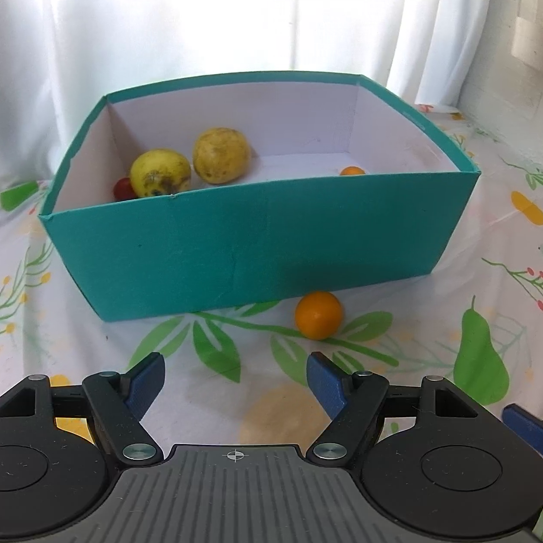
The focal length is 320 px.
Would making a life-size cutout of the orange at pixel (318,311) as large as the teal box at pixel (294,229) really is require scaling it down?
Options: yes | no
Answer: no
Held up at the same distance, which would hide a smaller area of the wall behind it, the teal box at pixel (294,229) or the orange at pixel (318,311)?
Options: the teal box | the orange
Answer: the orange
